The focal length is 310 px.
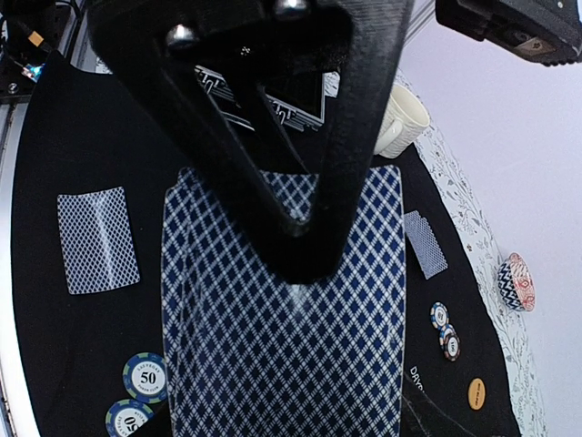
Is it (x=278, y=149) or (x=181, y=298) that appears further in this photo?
(x=278, y=149)

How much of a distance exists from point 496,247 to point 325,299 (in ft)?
2.159

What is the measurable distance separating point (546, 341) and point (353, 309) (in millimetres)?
700

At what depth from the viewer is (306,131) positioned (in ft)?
1.301

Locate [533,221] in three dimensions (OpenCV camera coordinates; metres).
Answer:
(0.494, 0.009, 0.503)

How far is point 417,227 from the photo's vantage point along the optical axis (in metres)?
0.427

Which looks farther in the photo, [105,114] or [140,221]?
[105,114]

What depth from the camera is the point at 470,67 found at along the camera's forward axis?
1.886ft

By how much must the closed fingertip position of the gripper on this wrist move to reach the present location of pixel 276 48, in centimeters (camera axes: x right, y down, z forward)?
(-0.8, -12.2, 2.2)

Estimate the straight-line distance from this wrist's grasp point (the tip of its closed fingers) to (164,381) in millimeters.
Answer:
160

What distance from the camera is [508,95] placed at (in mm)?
514

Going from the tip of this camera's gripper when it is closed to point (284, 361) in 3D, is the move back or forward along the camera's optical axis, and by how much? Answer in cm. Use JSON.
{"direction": "back", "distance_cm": 2.8}

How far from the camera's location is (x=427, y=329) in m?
0.356

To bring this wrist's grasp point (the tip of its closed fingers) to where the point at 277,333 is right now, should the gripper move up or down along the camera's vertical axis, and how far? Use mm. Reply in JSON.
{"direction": "up", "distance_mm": 26}

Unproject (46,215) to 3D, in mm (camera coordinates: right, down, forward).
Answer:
(-203, -1, 200)

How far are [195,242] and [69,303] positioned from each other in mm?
196

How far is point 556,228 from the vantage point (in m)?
0.459

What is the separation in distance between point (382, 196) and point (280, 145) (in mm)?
63

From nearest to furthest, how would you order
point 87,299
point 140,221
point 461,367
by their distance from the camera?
point 87,299
point 140,221
point 461,367

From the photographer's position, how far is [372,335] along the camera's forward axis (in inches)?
2.74

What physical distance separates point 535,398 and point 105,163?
0.833 meters

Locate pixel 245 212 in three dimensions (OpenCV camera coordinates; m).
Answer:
(-0.010, -0.001, 0.069)

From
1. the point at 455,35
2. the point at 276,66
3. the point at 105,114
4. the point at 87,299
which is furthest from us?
the point at 455,35

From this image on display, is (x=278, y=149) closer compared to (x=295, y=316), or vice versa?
(x=295, y=316)

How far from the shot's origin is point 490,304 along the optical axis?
46.6 centimetres

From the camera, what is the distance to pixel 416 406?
62 millimetres

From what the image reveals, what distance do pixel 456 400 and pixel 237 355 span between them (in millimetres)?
414
